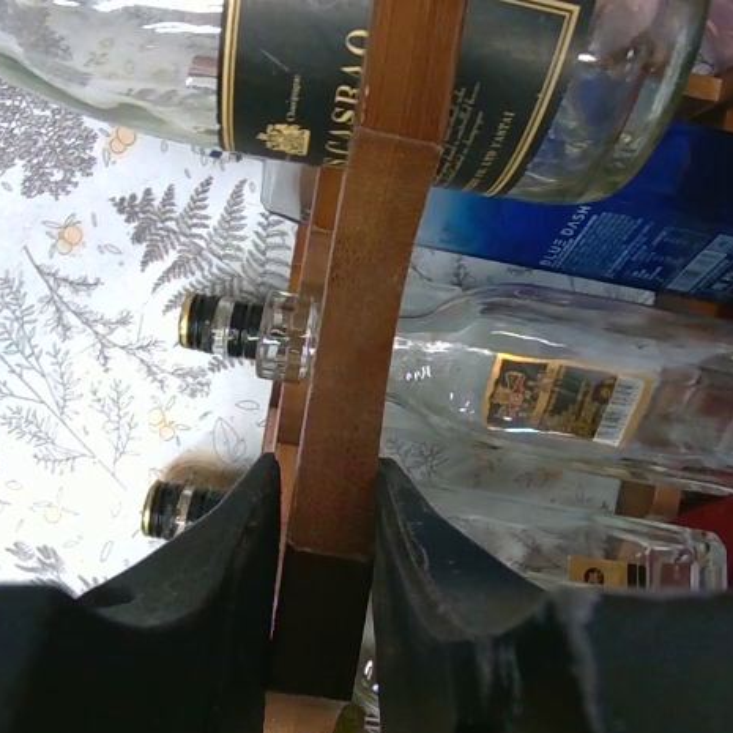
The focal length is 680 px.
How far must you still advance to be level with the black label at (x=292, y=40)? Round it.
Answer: 8 cm
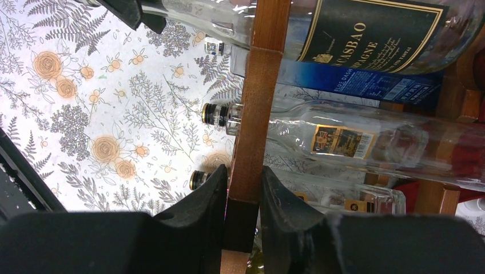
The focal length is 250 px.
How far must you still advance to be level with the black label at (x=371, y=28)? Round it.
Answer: 8 cm
